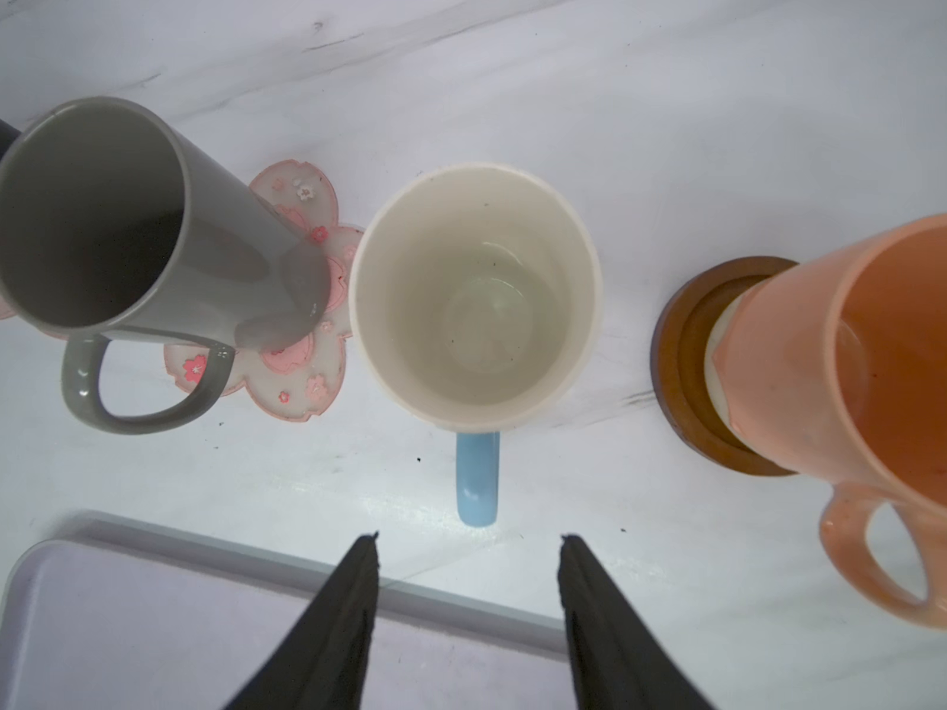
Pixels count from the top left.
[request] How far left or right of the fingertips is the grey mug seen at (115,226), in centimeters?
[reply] 15.3 left
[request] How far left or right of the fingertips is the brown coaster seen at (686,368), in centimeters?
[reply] 11.6 right
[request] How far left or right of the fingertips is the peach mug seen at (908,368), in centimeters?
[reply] 19.9 right
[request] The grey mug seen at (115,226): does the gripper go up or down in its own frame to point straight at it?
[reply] up
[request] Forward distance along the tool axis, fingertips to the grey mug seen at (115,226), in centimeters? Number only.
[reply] 10.9
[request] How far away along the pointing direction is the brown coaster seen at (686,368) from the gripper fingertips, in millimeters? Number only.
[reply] 123
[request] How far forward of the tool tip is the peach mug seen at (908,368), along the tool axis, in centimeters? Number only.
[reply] 9.5
